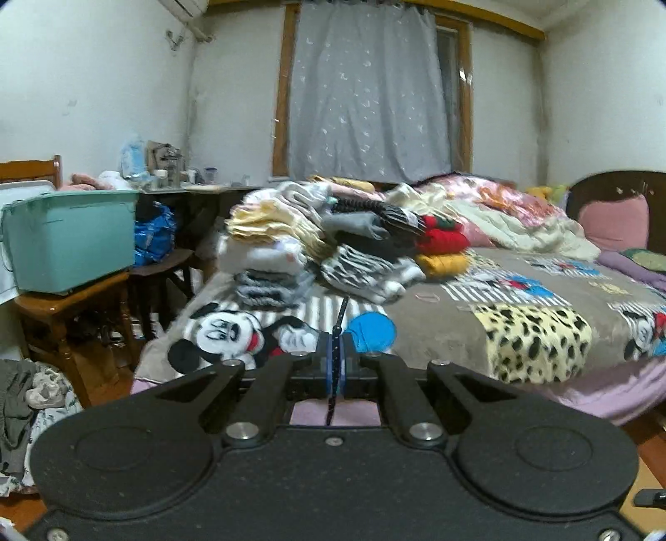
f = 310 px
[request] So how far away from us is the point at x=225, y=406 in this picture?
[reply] Roughly 77 millimeters.
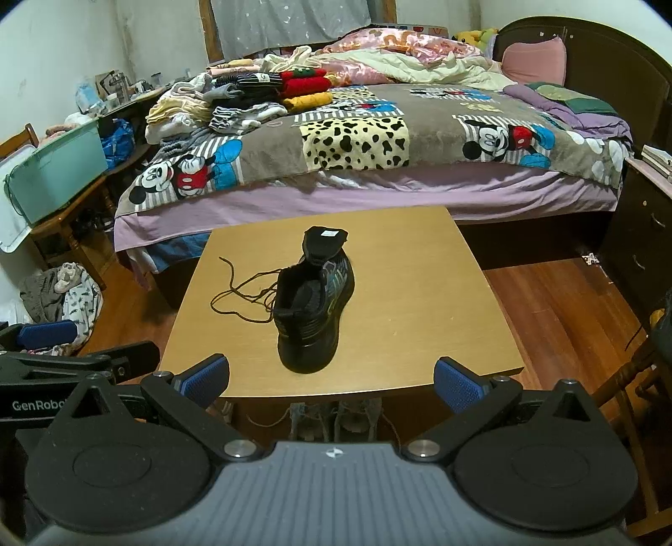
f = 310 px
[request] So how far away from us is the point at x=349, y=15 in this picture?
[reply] Roughly 1700 millimeters.
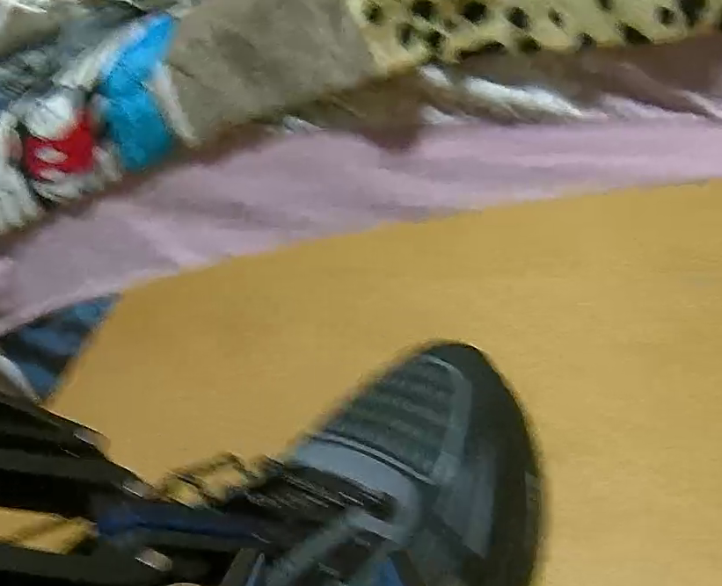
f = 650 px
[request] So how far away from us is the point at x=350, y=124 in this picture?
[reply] Roughly 533 millimeters.
